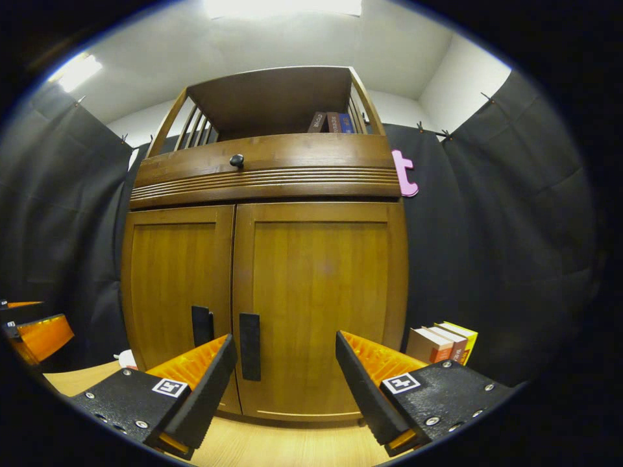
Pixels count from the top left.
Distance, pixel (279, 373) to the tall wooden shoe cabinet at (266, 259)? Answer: Around 23.9cm
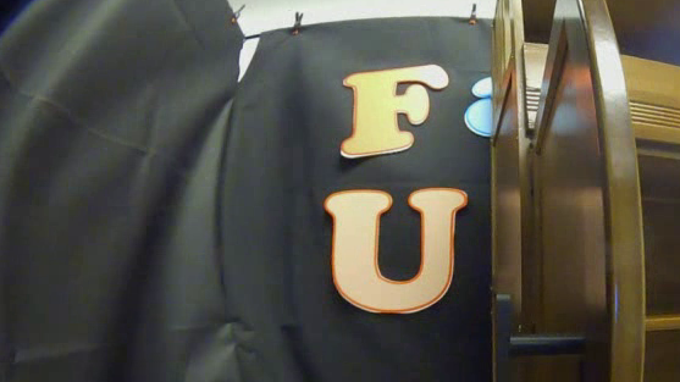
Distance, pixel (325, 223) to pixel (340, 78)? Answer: Around 47.1cm
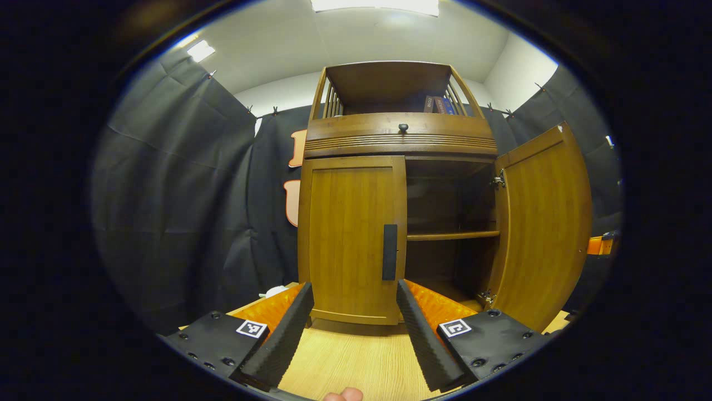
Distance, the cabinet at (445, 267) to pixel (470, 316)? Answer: Around 78.2cm
